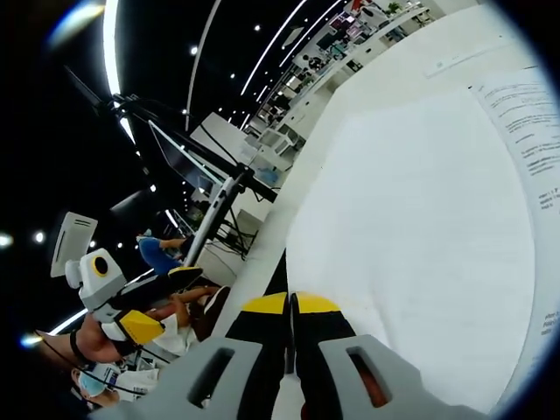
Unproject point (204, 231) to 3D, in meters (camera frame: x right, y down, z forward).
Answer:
(-0.168, 0.036, 0.352)

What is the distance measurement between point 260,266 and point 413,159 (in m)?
0.296

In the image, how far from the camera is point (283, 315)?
86 millimetres

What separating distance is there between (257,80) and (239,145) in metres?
2.366

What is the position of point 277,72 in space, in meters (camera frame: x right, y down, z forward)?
(-0.264, -4.295, 4.402)

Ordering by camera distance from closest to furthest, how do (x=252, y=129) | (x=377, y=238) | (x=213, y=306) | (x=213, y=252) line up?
(x=377, y=238), (x=213, y=306), (x=213, y=252), (x=252, y=129)

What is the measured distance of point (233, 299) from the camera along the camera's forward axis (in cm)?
35.1

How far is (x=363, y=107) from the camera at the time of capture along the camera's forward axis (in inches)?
13.51

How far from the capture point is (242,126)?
4.967m

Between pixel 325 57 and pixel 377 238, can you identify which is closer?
pixel 377 238

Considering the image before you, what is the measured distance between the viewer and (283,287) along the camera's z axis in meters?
0.229

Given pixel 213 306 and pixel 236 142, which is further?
pixel 236 142

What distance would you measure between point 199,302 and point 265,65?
19.328ft

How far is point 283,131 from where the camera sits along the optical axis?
9.784ft

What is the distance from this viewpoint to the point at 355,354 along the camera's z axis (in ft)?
0.178

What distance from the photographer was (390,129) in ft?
0.692

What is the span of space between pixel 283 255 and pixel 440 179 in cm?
23.1

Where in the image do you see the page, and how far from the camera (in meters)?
(421,227), 0.108 meters
